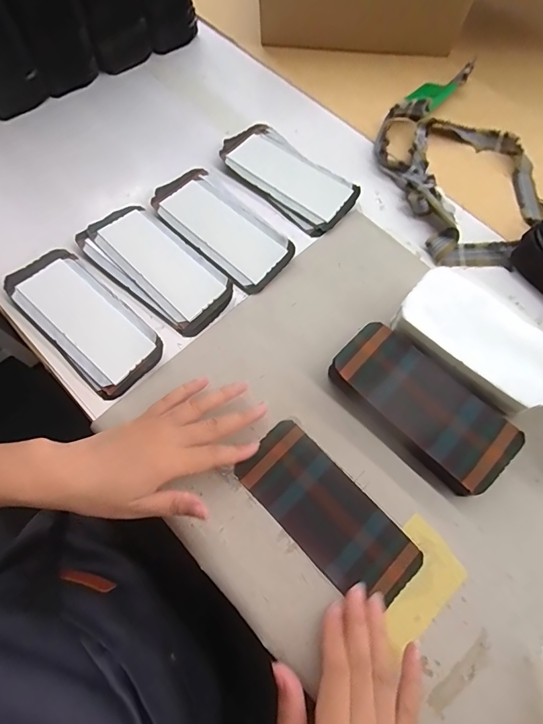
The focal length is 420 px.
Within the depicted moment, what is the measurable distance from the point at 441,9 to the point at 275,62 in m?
0.218

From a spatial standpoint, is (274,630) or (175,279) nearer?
(274,630)

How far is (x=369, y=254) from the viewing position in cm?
45.7

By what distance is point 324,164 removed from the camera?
1.679 feet

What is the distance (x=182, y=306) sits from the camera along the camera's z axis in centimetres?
42.0

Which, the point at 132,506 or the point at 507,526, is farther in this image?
the point at 507,526

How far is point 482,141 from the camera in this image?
523mm

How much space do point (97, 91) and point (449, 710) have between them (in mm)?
756

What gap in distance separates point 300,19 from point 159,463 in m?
0.580

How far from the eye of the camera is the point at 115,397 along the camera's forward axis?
389 millimetres

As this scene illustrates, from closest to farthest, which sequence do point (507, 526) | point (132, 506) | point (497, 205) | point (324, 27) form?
point (132, 506), point (507, 526), point (497, 205), point (324, 27)

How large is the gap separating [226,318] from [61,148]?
320 millimetres

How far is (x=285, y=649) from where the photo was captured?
31.6cm

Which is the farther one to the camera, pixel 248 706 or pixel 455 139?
pixel 455 139

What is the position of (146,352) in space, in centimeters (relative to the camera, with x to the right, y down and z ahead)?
(-11.9, -0.9, 39.7)

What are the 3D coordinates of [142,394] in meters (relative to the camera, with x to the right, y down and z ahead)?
(-0.122, 0.031, 0.394)

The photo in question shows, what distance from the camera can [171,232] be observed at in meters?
0.459

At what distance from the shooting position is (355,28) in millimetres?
548

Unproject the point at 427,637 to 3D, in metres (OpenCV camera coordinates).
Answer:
(0.123, 0.218, 0.329)

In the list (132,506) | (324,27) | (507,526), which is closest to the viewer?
(132,506)

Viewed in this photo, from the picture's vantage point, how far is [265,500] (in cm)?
36.3

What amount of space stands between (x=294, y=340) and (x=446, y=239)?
0.204m

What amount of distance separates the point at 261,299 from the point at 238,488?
0.628ft
